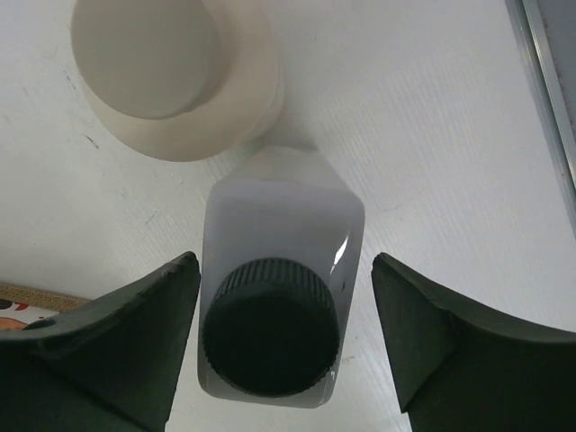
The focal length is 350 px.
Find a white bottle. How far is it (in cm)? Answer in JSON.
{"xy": [284, 227], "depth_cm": 9.8}
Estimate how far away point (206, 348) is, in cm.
8.8
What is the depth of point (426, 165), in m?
0.25
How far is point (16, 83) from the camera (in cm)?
24.3
